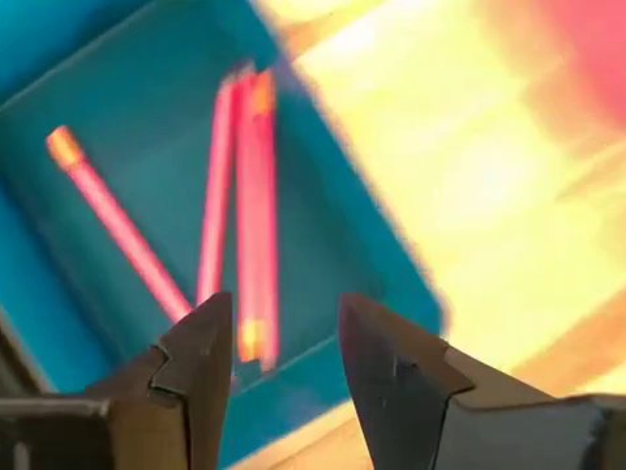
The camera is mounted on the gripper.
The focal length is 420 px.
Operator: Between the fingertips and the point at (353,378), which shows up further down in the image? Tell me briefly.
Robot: In the image, the point at (353,378) appears further down.
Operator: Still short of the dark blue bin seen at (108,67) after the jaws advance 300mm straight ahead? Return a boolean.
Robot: false
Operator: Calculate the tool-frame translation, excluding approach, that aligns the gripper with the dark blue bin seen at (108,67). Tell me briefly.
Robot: Shift it 102mm to the left and 67mm up.
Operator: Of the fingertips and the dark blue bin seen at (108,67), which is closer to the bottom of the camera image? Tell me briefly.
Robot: The fingertips are closer to the bottom edge than the dark blue bin seen at (108,67).
